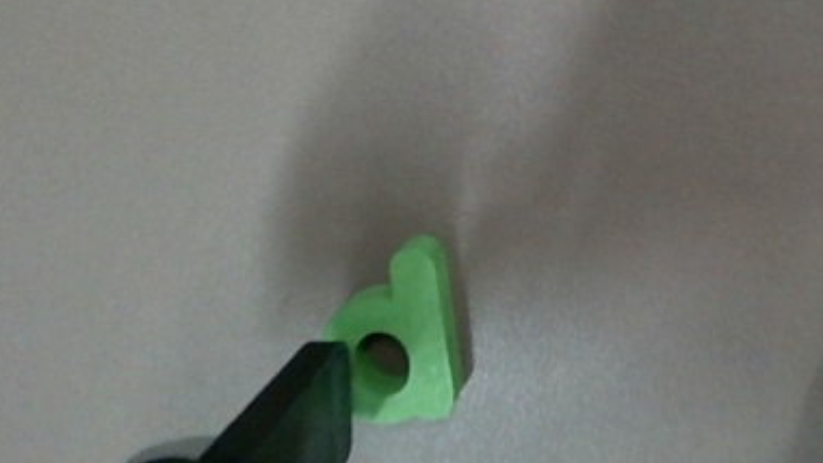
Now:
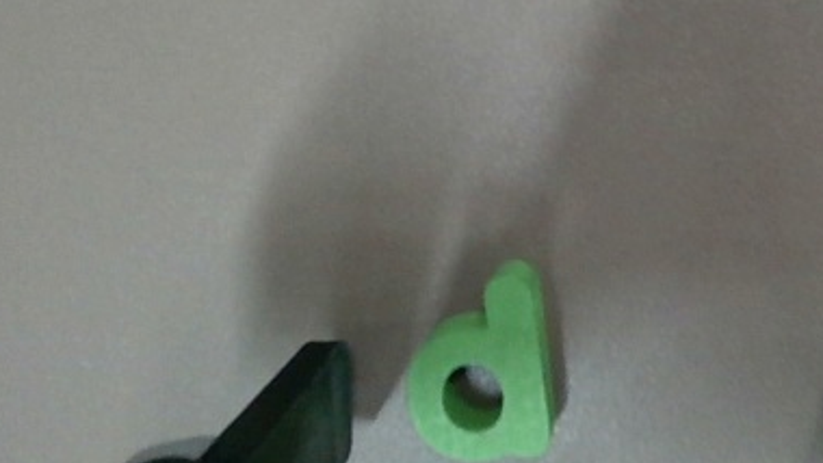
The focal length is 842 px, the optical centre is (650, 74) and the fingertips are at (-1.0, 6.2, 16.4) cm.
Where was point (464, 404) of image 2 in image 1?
[375, 370]
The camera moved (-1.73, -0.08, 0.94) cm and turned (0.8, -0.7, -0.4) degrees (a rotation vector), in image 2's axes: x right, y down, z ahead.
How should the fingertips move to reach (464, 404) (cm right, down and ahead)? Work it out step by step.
Match in image 1: (375, 370)
Lens distortion: small
With the camera's turn undone = (375, 370) rotated by (-0.8, 0.7, 0.4) degrees = (383, 380)
Disparity in x = 383 - 464 = -81 px
Pixels from centre = 383 - 650 = -267 px
Depth = (focal length · move right - pixels from centre · move ahead) / disparity = (842 · (-1.73) - (-267) · 0.94) / (-81) = (-1456.66 - (-250.98)) / (-81) = -1205.68 / (-81) = 14.9 cm
Right of the camera = (x - centre x) · depth / focal length = (464 - 650) · 14.9 / 842 = -3.3 cm
Down from the camera = (y - centre y) · depth / focal length = (404 - 74) · 14.9 / 842 = 5.8 cm
Offset = (right, down, depth) - fingertips = (-3.3, 5.8, 14.9) - (-1.0, 6.2, 16.4) = (-2.3, -0.4, -1.5) cm
Between the fingers? maybe
